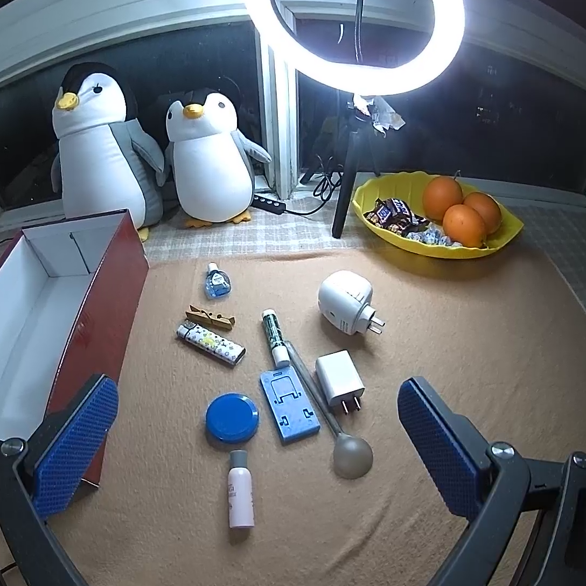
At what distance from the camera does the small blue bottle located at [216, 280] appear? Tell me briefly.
41.5 cm, roughly.
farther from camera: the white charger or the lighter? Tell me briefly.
Farther: the lighter
